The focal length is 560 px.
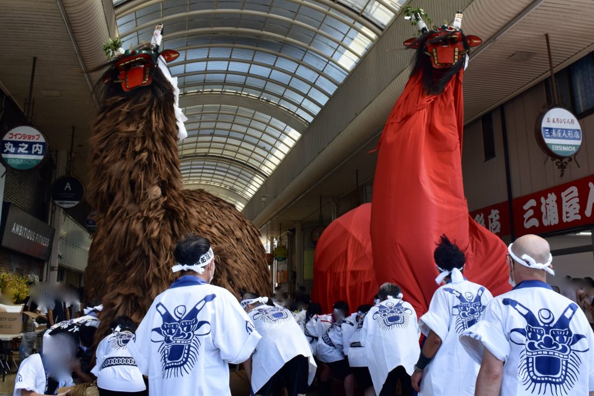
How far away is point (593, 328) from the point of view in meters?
9.03

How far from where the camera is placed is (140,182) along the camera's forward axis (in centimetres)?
448

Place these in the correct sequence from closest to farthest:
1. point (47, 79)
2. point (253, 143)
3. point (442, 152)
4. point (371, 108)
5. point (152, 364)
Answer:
1. point (152, 364)
2. point (442, 152)
3. point (47, 79)
4. point (371, 108)
5. point (253, 143)

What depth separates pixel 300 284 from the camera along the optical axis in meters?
27.3

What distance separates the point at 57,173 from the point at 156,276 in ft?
41.7

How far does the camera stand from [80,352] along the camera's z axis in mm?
4316

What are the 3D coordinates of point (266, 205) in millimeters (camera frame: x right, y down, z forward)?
(-1391, 345, 25812)

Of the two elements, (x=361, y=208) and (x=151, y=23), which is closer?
(x=361, y=208)

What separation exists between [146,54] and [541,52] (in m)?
7.18

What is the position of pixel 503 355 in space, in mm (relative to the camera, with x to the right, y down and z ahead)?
(908, 690, 2480)

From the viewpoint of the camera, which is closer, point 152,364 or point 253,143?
point 152,364

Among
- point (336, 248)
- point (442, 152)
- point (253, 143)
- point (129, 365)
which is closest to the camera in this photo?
point (129, 365)

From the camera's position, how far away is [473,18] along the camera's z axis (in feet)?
28.2

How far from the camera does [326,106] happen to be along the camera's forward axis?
17219 millimetres

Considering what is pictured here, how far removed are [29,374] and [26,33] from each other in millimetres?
6543

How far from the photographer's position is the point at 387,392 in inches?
213

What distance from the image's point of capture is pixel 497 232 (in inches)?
476

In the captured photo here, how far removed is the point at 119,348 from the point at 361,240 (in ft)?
16.4

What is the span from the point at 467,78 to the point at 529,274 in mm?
8596

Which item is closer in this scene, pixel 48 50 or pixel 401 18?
pixel 48 50

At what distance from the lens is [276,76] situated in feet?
63.6

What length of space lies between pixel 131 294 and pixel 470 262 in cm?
333

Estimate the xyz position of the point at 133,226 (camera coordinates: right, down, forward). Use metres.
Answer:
(-1.25, 0.22, 4.32)
